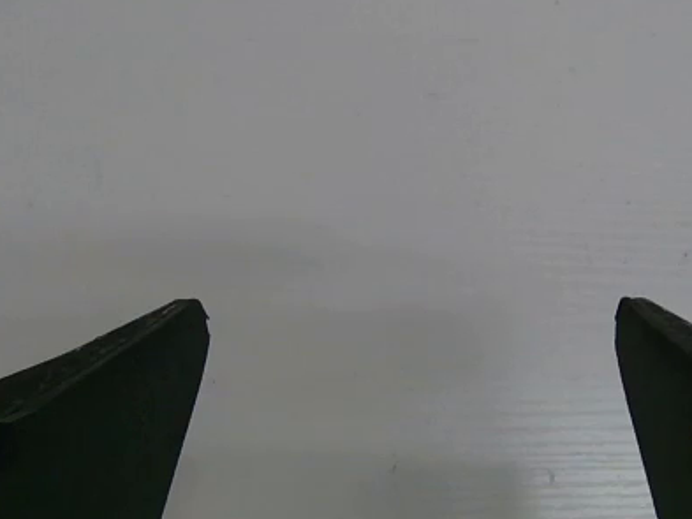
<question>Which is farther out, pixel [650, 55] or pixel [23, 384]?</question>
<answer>Pixel [650, 55].</answer>
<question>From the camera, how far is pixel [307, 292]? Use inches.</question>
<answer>9.2 inches.</answer>
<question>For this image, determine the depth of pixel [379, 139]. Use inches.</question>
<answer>10.4 inches.</answer>
